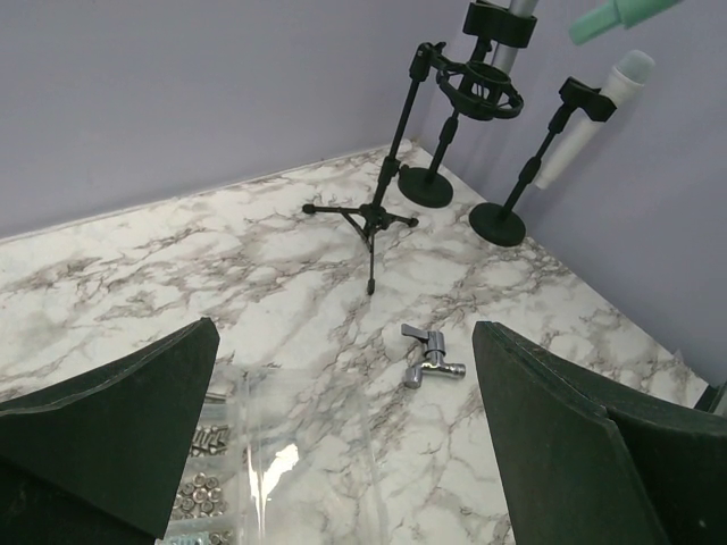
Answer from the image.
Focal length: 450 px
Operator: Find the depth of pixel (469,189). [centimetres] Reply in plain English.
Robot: Approximately 91.2 cm.
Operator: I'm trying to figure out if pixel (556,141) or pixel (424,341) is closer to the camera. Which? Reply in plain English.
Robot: Should be pixel (424,341).
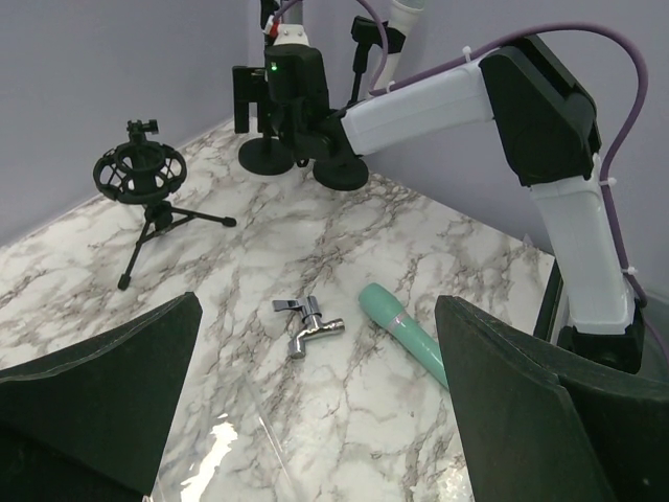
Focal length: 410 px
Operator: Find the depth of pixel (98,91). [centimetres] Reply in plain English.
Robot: Approximately 61.1 cm.
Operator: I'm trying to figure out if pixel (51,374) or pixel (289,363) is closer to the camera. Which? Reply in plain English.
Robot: Should be pixel (51,374).
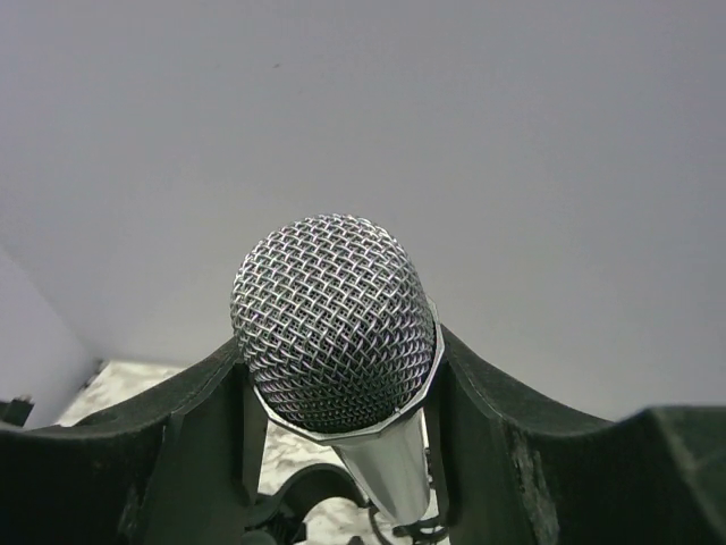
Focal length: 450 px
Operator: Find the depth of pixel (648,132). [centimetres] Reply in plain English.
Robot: Approximately 35.9 cm.
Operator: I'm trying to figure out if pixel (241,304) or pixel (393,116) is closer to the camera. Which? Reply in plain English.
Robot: Should be pixel (241,304).
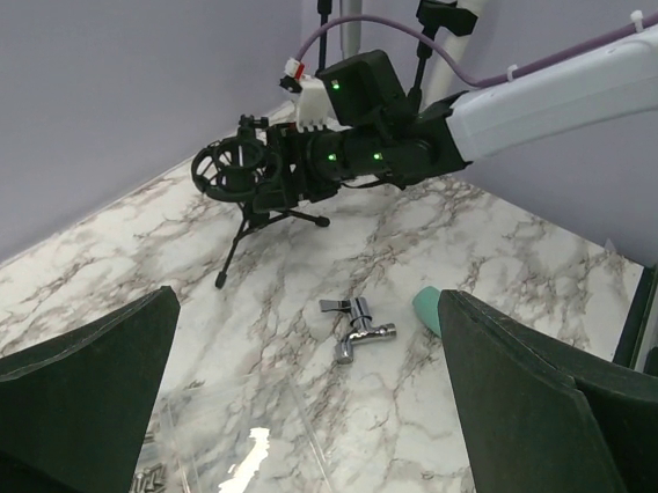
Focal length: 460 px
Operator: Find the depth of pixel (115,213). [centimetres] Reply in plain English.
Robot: Approximately 69.0 cm.
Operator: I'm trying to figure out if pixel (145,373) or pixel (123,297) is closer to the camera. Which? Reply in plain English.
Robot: Should be pixel (145,373).
